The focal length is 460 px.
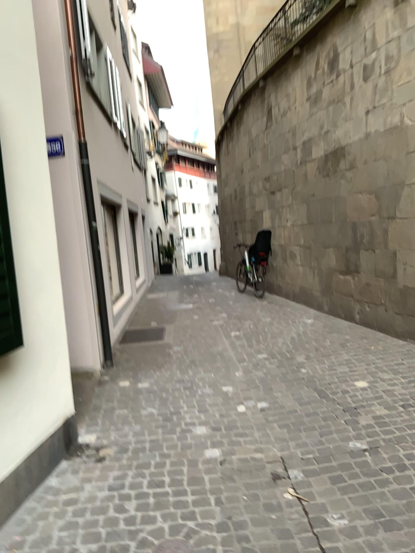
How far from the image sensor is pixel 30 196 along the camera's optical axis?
2.90 m

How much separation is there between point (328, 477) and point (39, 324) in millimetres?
1999

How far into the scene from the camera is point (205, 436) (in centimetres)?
333

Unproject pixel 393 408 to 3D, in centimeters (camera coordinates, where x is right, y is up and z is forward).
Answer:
(140, -101, 352)

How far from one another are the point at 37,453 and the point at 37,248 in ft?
4.15

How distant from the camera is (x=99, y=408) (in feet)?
13.0

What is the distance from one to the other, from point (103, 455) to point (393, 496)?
5.92 feet

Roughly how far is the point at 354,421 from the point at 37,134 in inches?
116

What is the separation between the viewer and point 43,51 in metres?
3.21

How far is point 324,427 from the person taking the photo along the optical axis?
3.34 meters

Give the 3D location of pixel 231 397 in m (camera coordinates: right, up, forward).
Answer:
(0.20, -1.07, 4.06)

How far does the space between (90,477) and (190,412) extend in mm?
1093

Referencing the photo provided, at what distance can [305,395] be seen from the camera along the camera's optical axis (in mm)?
3969

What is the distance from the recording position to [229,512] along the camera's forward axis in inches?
96.6

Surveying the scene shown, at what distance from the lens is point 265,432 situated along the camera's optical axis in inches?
132

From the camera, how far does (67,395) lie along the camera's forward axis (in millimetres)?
3271

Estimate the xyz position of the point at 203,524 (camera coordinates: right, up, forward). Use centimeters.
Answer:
(-3, -127, 235)
